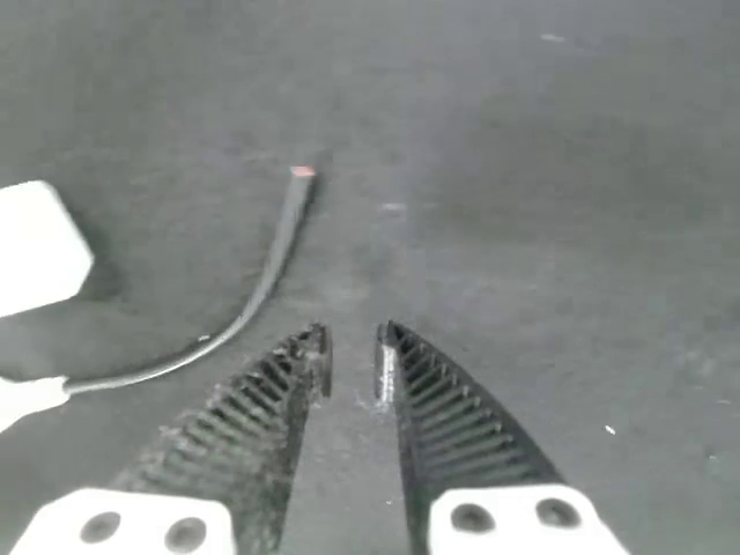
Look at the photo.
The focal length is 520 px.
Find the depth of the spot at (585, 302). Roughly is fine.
roughly 0.16 meters

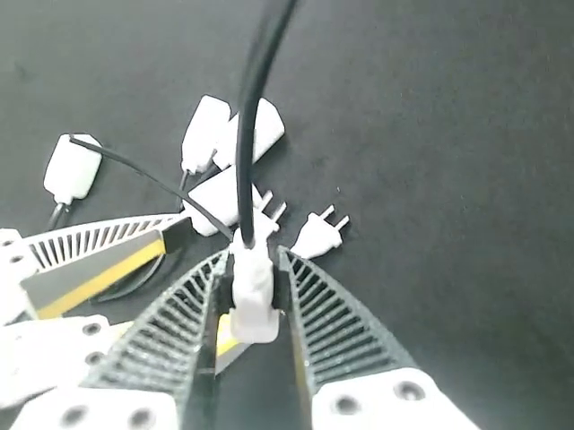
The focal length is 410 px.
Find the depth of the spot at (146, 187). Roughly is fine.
roughly 0.32 meters

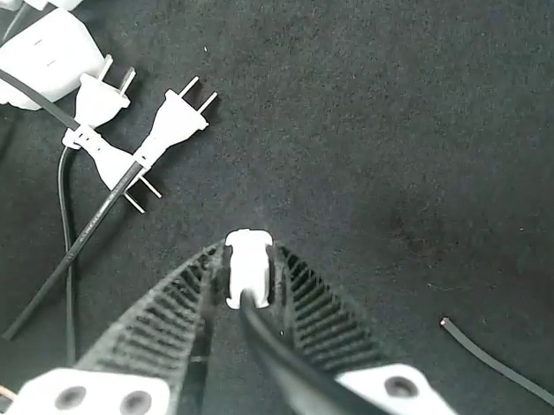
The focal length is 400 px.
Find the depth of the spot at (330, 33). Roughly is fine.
roughly 0.21 meters

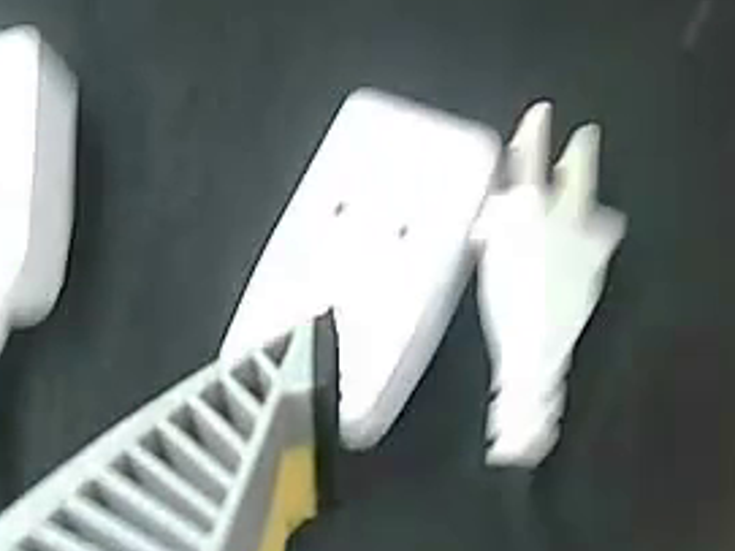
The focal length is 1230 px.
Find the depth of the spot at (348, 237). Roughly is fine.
roughly 0.20 meters

